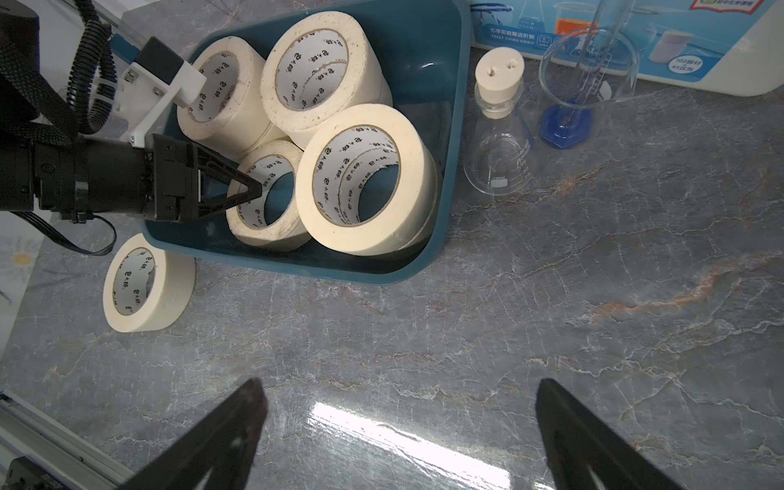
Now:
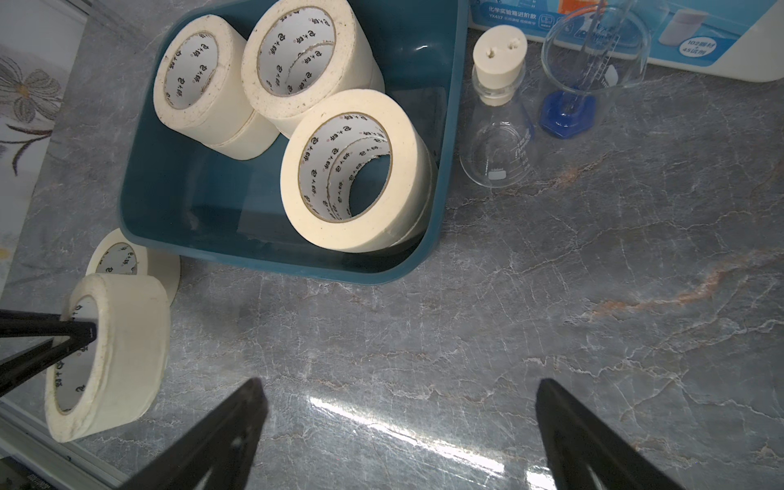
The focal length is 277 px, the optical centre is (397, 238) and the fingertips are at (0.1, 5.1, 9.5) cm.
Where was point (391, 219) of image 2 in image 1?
[399, 224]
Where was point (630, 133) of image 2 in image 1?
[625, 144]
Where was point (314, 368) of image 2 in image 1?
[323, 369]
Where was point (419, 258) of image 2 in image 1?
[426, 261]
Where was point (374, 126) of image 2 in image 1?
[383, 138]
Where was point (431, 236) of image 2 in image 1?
[437, 240]
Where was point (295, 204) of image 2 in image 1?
[308, 209]
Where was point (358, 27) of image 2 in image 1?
[369, 47]
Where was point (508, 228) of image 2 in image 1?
[511, 233]
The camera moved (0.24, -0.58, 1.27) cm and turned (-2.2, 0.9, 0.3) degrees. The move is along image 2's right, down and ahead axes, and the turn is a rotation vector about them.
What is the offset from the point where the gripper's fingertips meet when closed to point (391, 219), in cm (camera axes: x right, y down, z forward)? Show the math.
In image 1: (399, 224)
Lens distortion: small
With the camera's turn undone = (399, 224) rotated by (2.2, -0.9, -0.3) degrees = (395, 213)
Shift in y = 213 - 219 = -6 px, too small to triangulate
Depth by eye: about 18.8 cm
Right of the camera = (x - centre x) * depth / focal length = (391 - 397) * 18.8 / 277 = -0.4 cm
Down from the camera = (y - centre y) * depth / focal length = (219 - 238) * 18.8 / 277 = -1.3 cm
From the fingertips = (right, down, depth) - fingertips = (-0.4, -1.3, 18.8) - (0.1, 5.1, 9.5) = (-0.5, -6.4, 9.3) cm
Between the fingers? no
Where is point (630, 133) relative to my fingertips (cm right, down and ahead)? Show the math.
In image 1: (625, 144)
Lens distortion: small
With the camera's turn undone = (625, 144) rotated by (2.2, -0.9, -0.3) degrees = (620, 132)
Shift in x = 620 - 630 = -10 px
Pixels from centre = 620 - 397 = 223 px
Depth = (focal length * move right - pixels from centre * move ahead) / shift = (277 * 0.24 - 223 * 1.27) / (-10) = (66.48 - 283.21) / (-10) = -216.73 / (-10) = 21.7 cm
Right of the camera: about 18.3 cm
Down from the camera: about -7.6 cm
From the fingertips = (right, down, depth) - fingertips = (18.3, -7.6, 21.7) - (0.1, 5.1, 9.5) = (18.2, -12.7, 12.2) cm
Between the fingers? no
